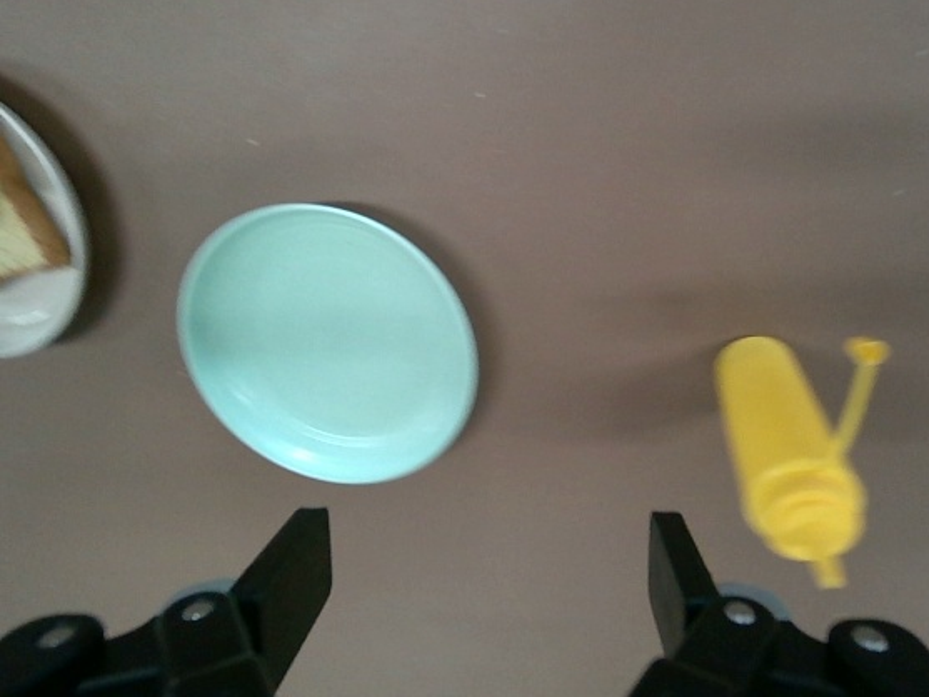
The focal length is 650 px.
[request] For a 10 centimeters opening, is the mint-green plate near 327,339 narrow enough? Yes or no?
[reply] no
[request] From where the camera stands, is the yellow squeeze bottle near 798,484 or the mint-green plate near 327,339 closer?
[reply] the yellow squeeze bottle
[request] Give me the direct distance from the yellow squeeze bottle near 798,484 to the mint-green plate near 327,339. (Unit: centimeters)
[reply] 30.6 centimeters
